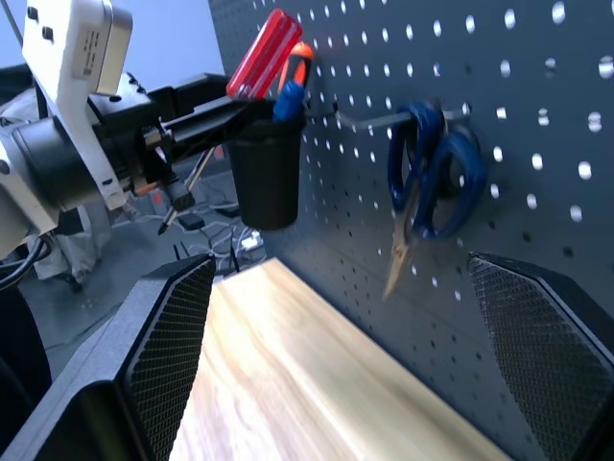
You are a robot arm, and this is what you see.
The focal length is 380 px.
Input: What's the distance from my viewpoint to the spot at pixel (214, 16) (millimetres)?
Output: 490 millimetres.
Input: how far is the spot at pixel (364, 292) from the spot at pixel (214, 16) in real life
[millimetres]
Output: 401 millimetres.
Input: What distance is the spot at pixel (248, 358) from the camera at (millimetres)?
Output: 456 millimetres.
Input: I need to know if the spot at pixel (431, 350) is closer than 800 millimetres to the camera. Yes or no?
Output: Yes.
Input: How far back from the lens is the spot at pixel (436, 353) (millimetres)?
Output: 336 millimetres.
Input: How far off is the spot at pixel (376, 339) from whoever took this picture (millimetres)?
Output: 431 millimetres.
